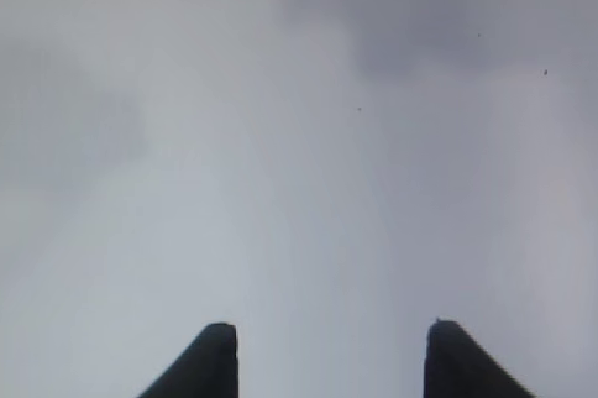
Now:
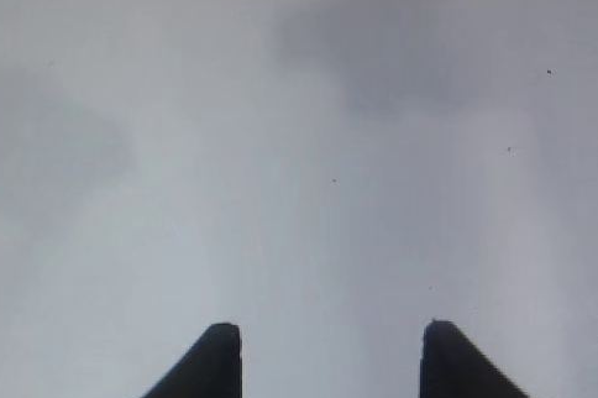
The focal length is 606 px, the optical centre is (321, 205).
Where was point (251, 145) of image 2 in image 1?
[273, 71]
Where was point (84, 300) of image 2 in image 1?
[109, 233]
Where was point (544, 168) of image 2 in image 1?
[583, 92]
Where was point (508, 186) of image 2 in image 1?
[544, 111]
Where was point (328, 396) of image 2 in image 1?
[355, 328]
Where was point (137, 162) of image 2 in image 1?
[157, 91]
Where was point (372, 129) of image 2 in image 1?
[400, 52]
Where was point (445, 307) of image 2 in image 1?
[475, 238]
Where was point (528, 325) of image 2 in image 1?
[561, 257]
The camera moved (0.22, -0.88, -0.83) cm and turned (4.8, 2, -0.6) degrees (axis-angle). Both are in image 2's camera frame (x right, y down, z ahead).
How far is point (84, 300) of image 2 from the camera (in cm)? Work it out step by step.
Match in image 1: (109, 233)
Lens distortion: small
Corrected for the turn = (109, 233) rotated by (-4.8, -2, 0.6) degrees = (83, 283)
Shift in y = 283 − 300 = -17 px
Pixels from centre = 283 − 205 = 78 px
Depth = (focal length × move down − pixels from centre × move ahead) ÷ shift = (606 × (-0.88) − 78 × (-0.83)) ÷ (-17) = (-533.28 − (-64.74)) ÷ (-17) = -468.54 ÷ (-17) = 27.6 cm
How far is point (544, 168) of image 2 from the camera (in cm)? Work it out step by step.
Match in image 1: (583, 92)
Lens distortion: small
Corrected for the turn = (583, 92) rotated by (-4.8, -2, 0.6) degrees = (556, 148)
Shift in y = 148 − 168 = -20 px
Pixels from centre = 148 − 205 = -57 px
Depth = (focal length × move down − pixels from centre × move ahead) ÷ shift = (606 × (-0.88) − (-57) × (-0.83)) ÷ (-20) = (-533.28 − 47.31) ÷ (-20) = -580.59 ÷ (-20) = 29.0 cm
